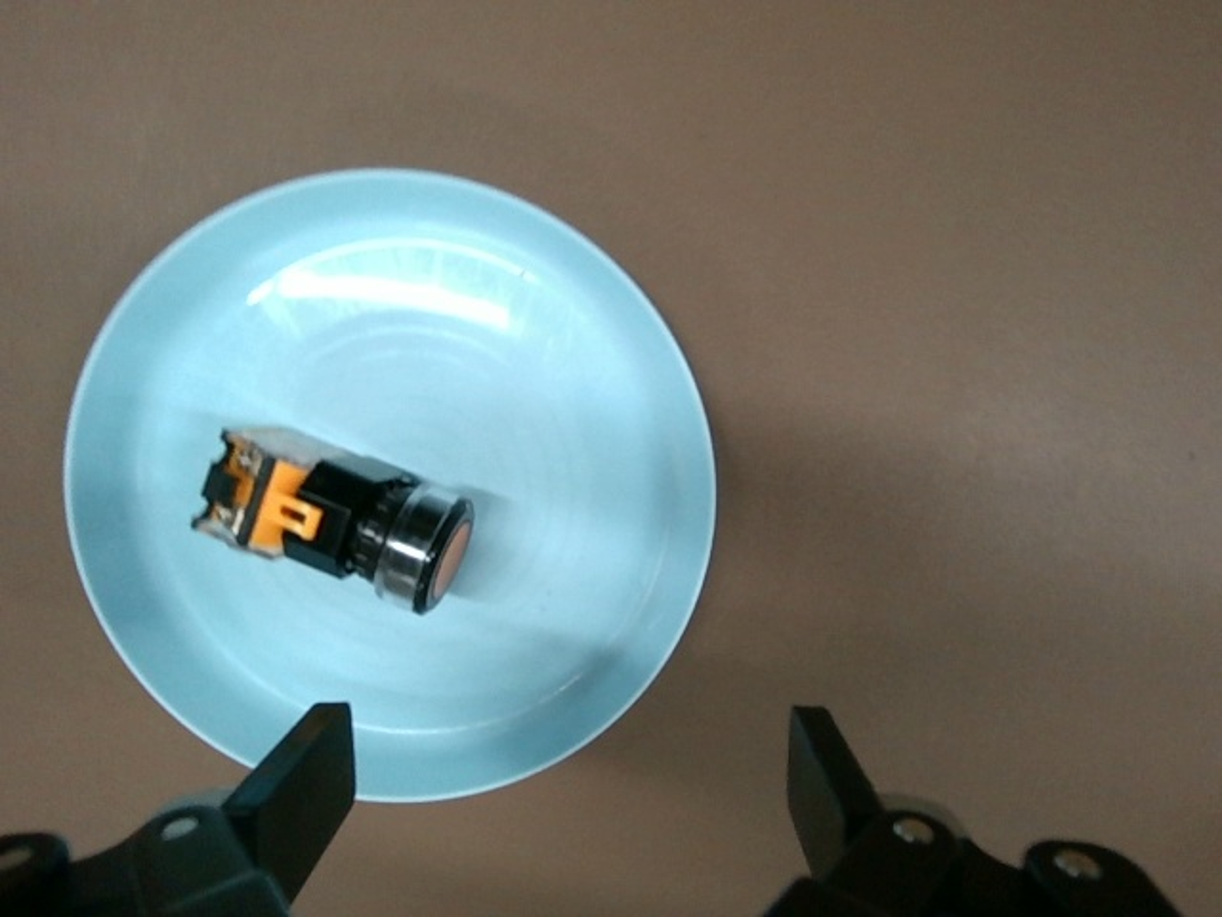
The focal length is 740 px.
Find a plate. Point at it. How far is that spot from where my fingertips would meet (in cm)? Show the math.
Where the fingertips would meet: pixel (570, 746), depth: about 16.4 cm
Plate: pixel (552, 342), depth: about 22.5 cm
Forward = object depth - fingertip depth = 22.5 - 16.4 = 6.1 cm
Right of the fingertips: about -0.9 cm
Down from the fingertips: about -10.0 cm
Distance = sqrt(forward^2 + right^2 + down^2) = sqrt(6.1^2 + (-0.9)^2 + (-10.0)^2) = 11.7 cm
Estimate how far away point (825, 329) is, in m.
0.237
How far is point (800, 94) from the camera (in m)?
0.227
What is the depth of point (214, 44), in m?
0.217
